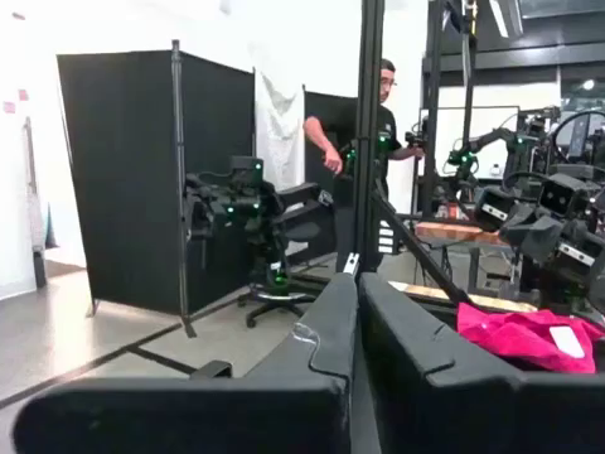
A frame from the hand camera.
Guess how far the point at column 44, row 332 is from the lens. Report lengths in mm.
About 2778 millimetres.
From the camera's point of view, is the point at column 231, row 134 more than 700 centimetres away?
no
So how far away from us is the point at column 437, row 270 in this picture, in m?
Depth: 0.764 metres.
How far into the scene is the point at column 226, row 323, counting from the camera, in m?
I'd estimate 2.898 metres.
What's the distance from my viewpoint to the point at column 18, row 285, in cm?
It's about 337.5 centimetres away.
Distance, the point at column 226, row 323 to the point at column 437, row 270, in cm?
I get 234.8 centimetres.
